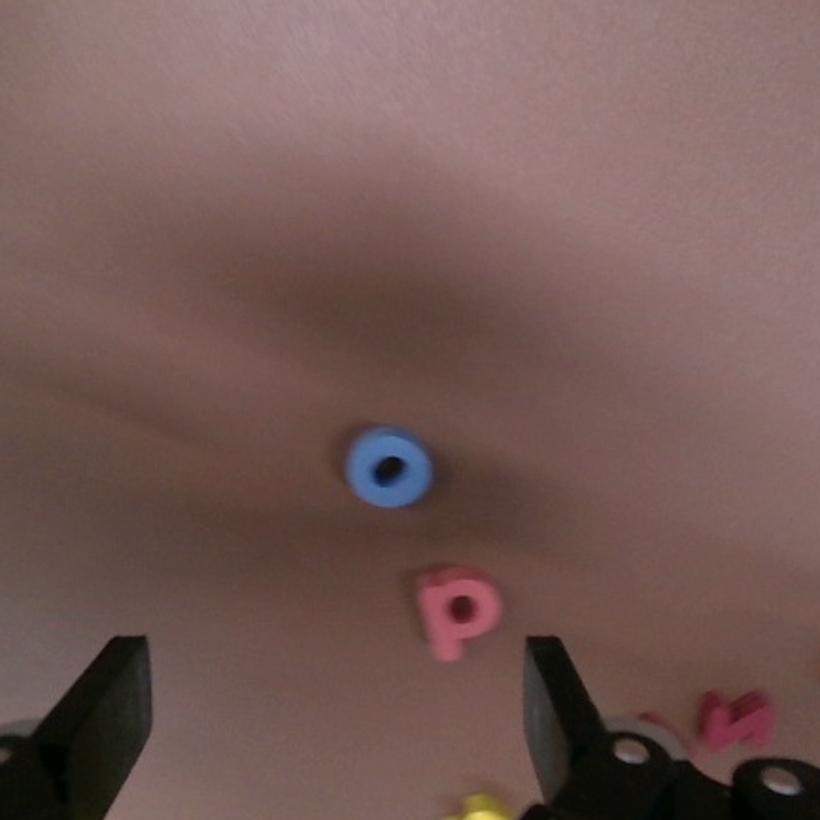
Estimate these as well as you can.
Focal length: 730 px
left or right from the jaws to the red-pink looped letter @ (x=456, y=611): Right.
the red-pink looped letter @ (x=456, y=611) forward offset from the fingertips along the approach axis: 0.086 m.
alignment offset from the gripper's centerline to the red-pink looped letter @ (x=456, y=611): Right 0.035 m / down 0.024 m.
